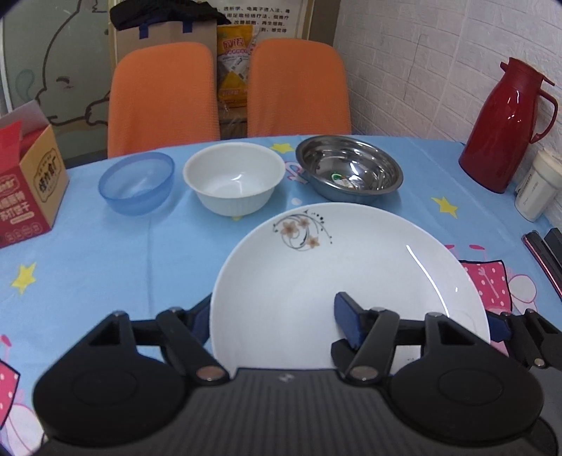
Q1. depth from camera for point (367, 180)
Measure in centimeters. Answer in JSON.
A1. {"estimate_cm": 35.1}

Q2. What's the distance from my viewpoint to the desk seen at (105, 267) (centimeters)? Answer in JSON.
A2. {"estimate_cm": 22.2}

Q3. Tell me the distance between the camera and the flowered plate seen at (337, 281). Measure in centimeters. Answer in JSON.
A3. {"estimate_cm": 17.9}

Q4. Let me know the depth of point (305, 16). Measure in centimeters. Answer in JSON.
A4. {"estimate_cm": 93.8}

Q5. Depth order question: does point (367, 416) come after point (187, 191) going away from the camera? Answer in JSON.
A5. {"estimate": false}

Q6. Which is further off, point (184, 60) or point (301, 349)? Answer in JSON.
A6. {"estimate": "point (184, 60)"}

